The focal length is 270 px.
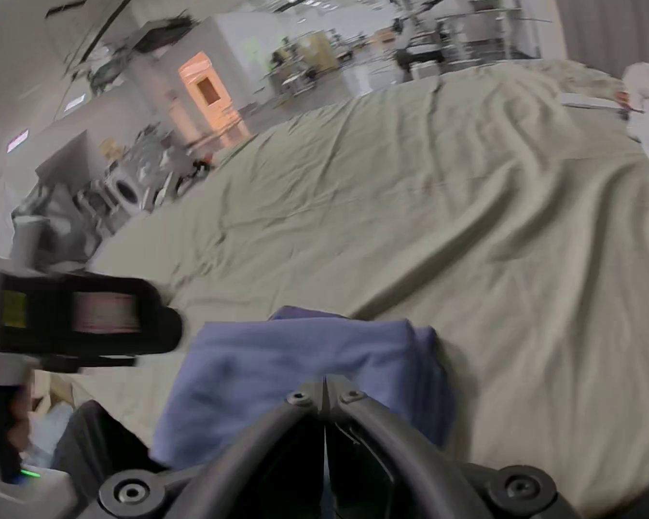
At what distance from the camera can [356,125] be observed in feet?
2.10

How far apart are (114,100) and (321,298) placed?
8.46 metres

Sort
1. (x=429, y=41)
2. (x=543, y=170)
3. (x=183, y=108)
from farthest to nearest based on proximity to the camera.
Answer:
(x=183, y=108) → (x=429, y=41) → (x=543, y=170)

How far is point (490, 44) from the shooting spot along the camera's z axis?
9.775 ft

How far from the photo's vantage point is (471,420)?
147 millimetres

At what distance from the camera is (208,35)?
16.325 ft

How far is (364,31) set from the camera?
16.088ft

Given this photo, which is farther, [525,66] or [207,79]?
[207,79]

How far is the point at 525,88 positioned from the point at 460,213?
52.7 centimetres

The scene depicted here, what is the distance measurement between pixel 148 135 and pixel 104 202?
4.44 m

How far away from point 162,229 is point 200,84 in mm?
7530

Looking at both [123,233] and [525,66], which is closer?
[525,66]

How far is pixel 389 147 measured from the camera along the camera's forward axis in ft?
1.55

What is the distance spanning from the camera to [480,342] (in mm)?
182

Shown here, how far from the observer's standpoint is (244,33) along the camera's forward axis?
5198mm

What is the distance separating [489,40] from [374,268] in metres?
5.19

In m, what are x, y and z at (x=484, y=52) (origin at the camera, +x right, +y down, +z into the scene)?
(2.451, -3.200, 2.958)

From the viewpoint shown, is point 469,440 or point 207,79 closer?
point 469,440

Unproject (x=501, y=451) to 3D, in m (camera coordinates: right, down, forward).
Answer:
(0.113, 0.123, 0.123)

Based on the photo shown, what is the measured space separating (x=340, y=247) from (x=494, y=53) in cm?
467.2

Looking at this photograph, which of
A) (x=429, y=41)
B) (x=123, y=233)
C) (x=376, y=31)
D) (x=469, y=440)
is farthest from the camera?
(x=376, y=31)

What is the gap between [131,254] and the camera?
0.70 meters

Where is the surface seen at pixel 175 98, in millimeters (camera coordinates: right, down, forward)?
(-4172, -4505, 6095)
